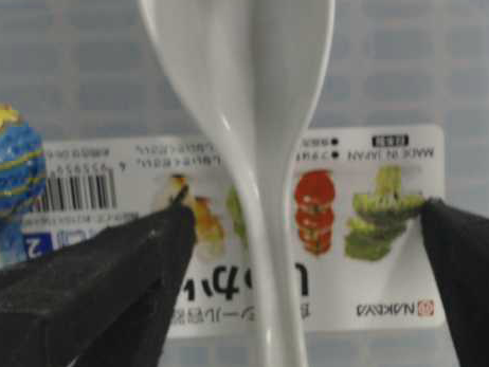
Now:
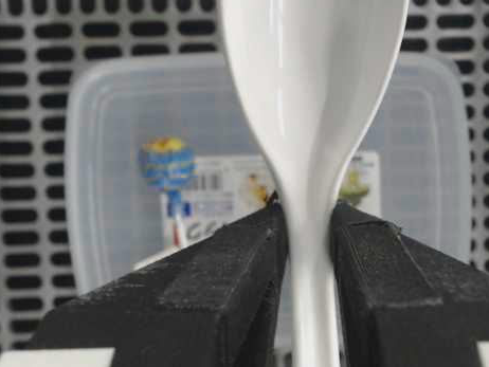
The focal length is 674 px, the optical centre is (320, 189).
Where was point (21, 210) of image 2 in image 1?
out of view
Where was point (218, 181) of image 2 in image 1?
[106, 189]
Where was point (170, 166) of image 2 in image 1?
out of view
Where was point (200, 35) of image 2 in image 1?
out of view
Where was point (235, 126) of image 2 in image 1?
[135, 72]
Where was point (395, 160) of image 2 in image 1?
[478, 140]
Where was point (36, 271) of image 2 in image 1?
out of view
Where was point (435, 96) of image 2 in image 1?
out of view
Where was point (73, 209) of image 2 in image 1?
out of view
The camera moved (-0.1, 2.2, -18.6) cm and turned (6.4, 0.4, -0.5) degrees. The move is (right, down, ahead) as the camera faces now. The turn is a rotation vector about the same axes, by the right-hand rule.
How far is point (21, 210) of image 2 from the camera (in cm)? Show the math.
Same point in image 1: out of view, so can't triangulate
Depth ≈ 43.5 cm
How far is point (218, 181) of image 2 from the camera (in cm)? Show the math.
Same point in image 1: (106, 189)
Lens distortion: small
With the camera's turn undone = (106, 189) rotated by (-6.4, -0.4, 0.5) degrees = (99, 263)
Disparity in x = 99 − 218 = -119 px
Pixels from centre = 99 − 320 = -221 px
Depth = (focal length × move right − pixels from centre × move ahead) / disparity = (674 × (-0.1) − (-221) × (-18.6)) / (-119) = (-67.4 − 4110.6) / (-119) = -4178 / (-119) = 35.1 cm
